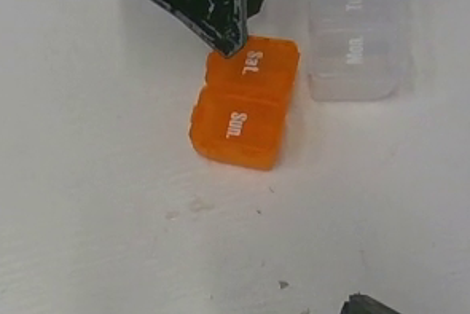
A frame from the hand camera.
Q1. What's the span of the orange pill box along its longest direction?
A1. 2 inches

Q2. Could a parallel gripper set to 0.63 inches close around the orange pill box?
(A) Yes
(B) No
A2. B

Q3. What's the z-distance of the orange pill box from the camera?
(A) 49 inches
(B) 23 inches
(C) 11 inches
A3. C

